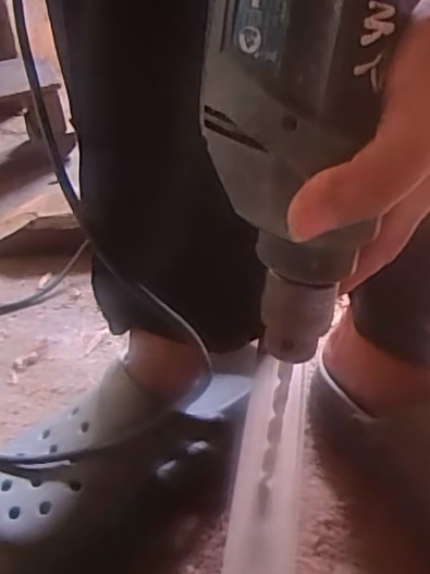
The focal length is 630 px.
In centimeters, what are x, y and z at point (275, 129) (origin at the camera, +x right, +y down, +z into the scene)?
(2.3, -6.1, 23.5)

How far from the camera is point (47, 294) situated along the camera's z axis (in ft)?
2.36

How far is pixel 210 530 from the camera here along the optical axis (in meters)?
0.50

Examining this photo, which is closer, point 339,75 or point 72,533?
point 339,75

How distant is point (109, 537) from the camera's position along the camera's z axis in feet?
1.54

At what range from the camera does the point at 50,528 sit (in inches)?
17.84

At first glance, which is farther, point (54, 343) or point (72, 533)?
point (54, 343)

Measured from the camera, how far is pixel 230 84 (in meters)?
0.24

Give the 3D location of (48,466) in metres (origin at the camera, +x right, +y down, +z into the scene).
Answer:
(-0.122, 0.126, 0.480)

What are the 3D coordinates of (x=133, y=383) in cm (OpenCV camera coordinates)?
(-5.9, 6.6, 46.8)

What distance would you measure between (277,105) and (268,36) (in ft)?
0.08

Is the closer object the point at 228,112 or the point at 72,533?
the point at 228,112

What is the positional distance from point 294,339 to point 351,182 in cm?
9.4

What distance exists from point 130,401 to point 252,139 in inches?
10.61

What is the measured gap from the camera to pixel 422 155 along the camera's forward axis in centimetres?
21.6

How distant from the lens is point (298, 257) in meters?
0.27

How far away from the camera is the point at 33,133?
1026 millimetres

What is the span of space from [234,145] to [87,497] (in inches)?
12.22

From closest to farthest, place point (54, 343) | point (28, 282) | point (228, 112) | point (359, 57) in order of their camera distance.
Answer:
point (359, 57) → point (228, 112) → point (54, 343) → point (28, 282)

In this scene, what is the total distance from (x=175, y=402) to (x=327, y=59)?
299 millimetres

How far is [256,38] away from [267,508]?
238 mm

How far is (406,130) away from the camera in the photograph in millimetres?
218

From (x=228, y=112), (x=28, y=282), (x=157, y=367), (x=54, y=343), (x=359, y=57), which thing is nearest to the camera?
(x=359, y=57)
